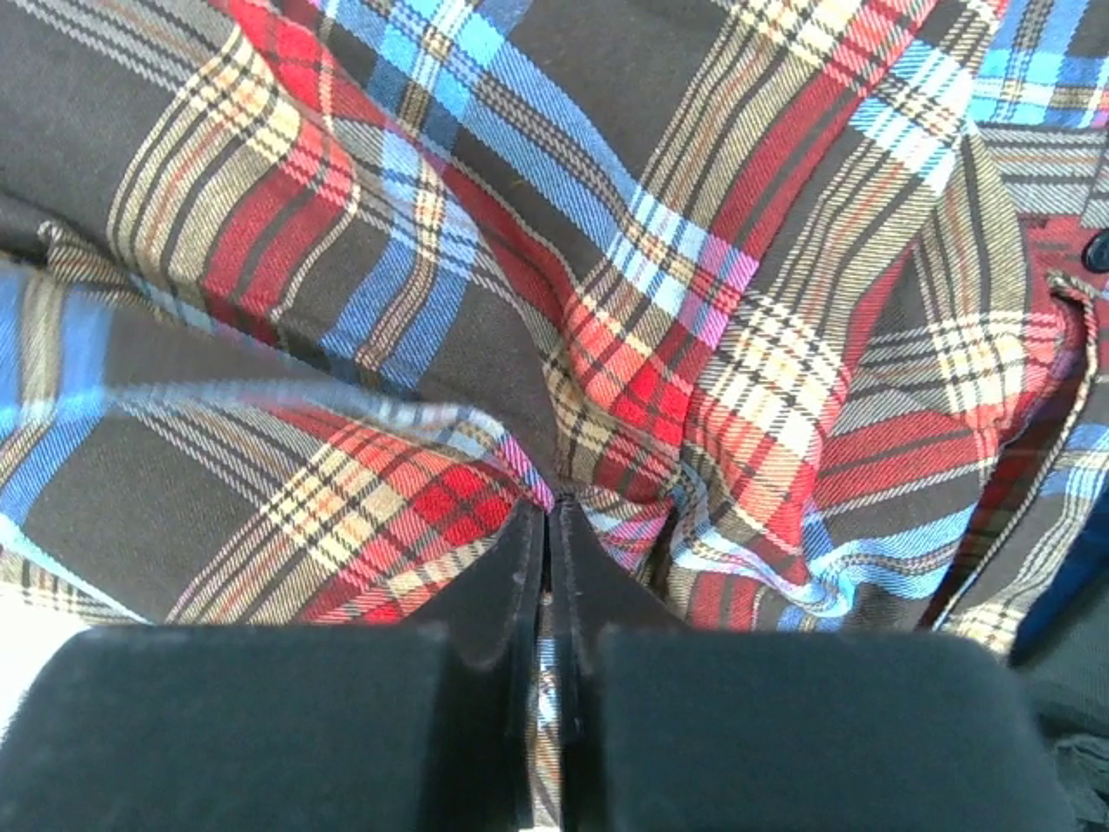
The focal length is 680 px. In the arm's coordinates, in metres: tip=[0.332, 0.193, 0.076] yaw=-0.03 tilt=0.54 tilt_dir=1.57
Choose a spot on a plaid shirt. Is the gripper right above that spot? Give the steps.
Plaid shirt: pixel (368, 273)
Going straight down, the gripper lands at: (551, 468)
Error right in the picture ≈ -0.042 m
Error up in the picture ≈ 0.048 m
Picture right, in the arm's axes = (cos(yaw), sin(yaw)) = (cos(-0.03), sin(-0.03)) = (1.000, -0.030)
Picture up, in the arm's axes = (-sin(yaw), cos(yaw)) = (0.030, 1.000)
Move = error right × picture right + error up × picture up = -0.042 × (1.000, -0.030) + 0.048 × (0.030, 1.000) = (-0.041, 0.049) m
Target = tip + move = (0.332, 0.193) + (-0.041, 0.049) = (0.291, 0.242) m
Distance to move = √((-0.041)² + 0.049²) = 0.064 m
Lined up (within 0.02 m)? 0.064 ≥ 0.02, so no
